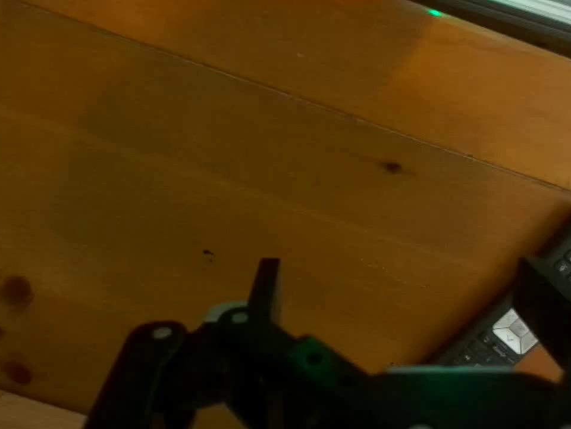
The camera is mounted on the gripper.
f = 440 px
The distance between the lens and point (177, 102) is 32.4 centimetres.
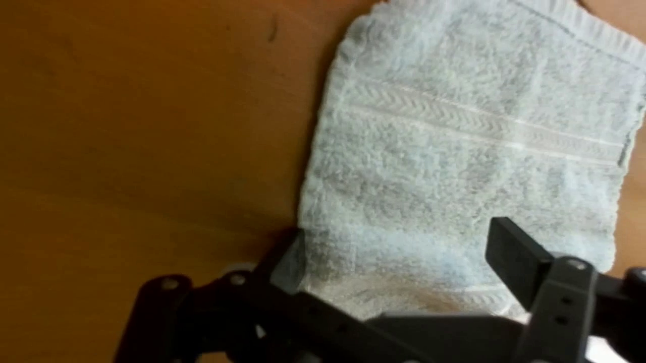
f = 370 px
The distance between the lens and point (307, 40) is 12.6 centimetres.
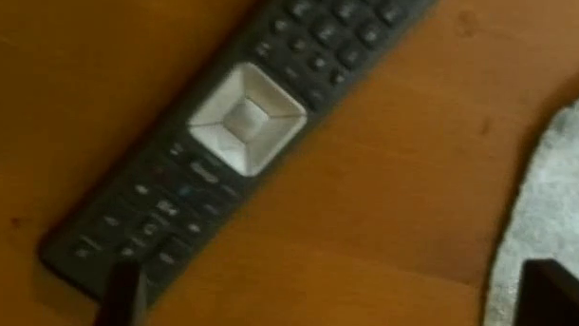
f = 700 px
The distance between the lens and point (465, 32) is 28.2 centimetres.
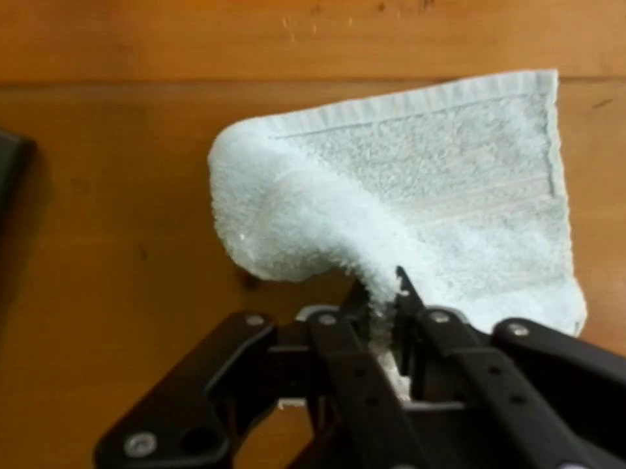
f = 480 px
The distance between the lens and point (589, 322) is 28.9 centimetres.
